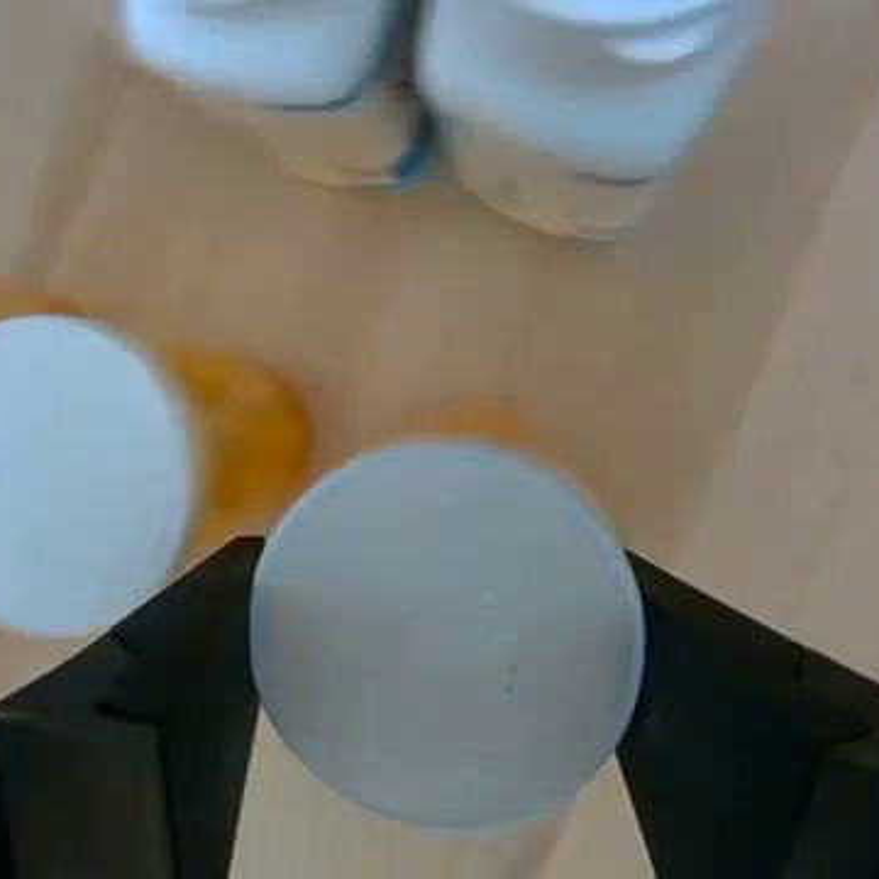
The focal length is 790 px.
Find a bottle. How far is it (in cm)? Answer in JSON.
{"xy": [575, 86], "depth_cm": 9.0}
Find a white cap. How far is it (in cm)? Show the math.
Location: (445, 623)
Edges: (446, 443), (446, 828)
Size in the image = 828 - 443 = 385 px
Actual size ≈ 4.3 cm
Distance = focal length · actual size / size in the image = 790 · 4.3 / 385 = 8.8 cm
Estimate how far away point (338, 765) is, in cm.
8.8
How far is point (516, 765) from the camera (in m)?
0.086
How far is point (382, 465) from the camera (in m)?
0.088
